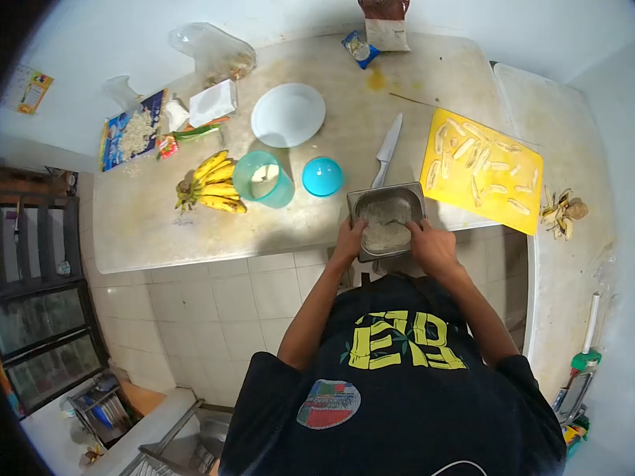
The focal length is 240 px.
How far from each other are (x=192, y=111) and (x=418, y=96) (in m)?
0.722

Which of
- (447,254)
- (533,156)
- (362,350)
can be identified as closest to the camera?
(362,350)

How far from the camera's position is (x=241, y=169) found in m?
0.528

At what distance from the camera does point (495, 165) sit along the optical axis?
0.570m

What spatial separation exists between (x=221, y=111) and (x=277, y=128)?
20.6 centimetres

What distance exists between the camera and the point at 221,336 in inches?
55.89

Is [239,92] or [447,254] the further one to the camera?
[239,92]

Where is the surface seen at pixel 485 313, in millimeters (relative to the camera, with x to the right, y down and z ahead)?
(303, 140, 353)

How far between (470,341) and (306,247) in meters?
0.481

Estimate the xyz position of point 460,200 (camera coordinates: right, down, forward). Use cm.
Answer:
(40.2, -10.9, 59.8)

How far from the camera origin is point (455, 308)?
0.402 metres

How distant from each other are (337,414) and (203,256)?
633mm

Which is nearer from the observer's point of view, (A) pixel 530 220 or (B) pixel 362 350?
(B) pixel 362 350

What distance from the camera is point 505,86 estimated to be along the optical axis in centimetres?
56.2

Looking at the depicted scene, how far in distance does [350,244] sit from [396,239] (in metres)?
0.154

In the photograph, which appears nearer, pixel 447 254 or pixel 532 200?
pixel 447 254

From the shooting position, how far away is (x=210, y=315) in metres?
1.411

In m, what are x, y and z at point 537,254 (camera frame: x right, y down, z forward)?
(0.729, 0.052, 0.562)

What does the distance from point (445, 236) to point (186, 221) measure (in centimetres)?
74.3

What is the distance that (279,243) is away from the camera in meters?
0.677

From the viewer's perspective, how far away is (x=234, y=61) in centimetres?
62.5

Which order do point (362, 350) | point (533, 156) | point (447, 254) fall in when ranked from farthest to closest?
point (533, 156) > point (447, 254) > point (362, 350)

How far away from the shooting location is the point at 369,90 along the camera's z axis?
2.092 feet
